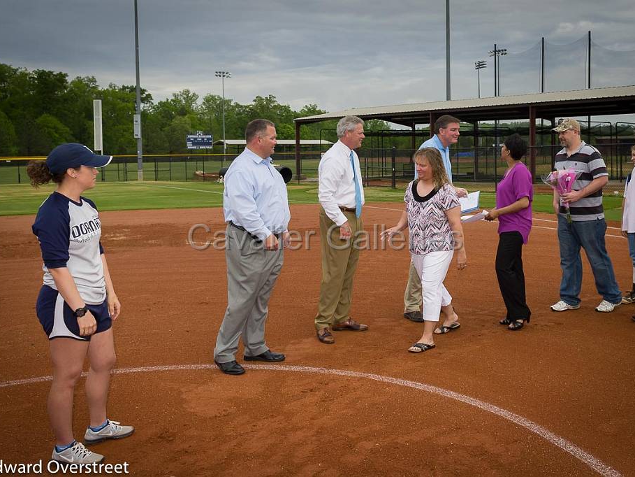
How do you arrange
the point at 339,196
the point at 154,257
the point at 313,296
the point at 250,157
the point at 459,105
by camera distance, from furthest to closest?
1. the point at 459,105
2. the point at 154,257
3. the point at 313,296
4. the point at 339,196
5. the point at 250,157

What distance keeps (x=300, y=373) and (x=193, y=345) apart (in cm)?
151

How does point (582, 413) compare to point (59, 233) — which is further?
point (582, 413)

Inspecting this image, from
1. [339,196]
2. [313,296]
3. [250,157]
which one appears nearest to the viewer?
[250,157]

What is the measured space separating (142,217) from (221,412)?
16.0 meters

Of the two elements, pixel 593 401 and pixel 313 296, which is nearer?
pixel 593 401

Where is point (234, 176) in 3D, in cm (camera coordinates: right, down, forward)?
(-75, -56, 585)

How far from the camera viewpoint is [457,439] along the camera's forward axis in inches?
178

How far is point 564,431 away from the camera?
464 centimetres

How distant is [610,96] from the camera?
28.4 m

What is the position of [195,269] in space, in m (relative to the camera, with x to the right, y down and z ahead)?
(-2.14, 0.54, 11.37)

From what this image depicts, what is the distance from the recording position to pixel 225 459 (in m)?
4.30

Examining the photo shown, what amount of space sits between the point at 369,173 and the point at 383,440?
136 ft

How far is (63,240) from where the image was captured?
402 centimetres

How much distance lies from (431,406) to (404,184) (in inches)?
1210

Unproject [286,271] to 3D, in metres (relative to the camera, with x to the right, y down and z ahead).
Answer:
(-0.53, 0.56, 11.14)

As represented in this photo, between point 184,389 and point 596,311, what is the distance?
17.0ft

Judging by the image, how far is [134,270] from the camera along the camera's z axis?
37.3 ft

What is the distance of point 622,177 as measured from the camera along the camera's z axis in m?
32.2

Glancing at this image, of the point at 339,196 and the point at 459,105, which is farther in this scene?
the point at 459,105

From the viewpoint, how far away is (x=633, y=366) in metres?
5.98

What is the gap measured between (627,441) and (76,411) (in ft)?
13.7

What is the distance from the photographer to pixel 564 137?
773 cm
